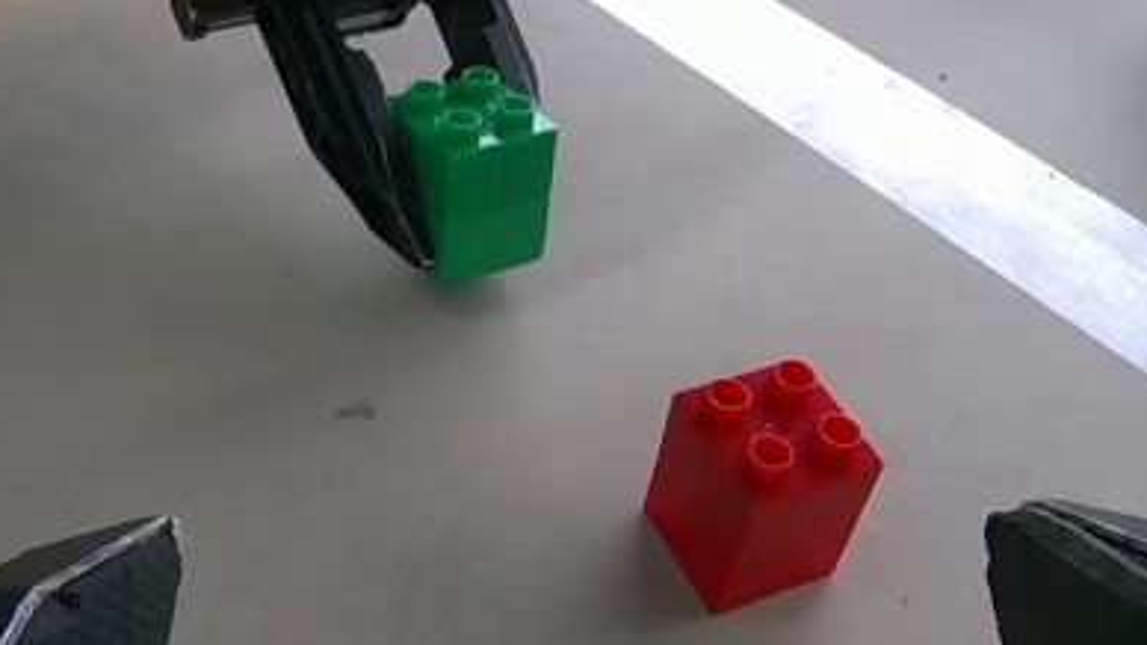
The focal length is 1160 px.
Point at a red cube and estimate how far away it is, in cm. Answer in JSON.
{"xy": [764, 477], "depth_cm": 21.2}
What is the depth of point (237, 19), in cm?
28.6
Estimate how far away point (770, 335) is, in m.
0.291
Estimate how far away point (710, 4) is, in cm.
41.0
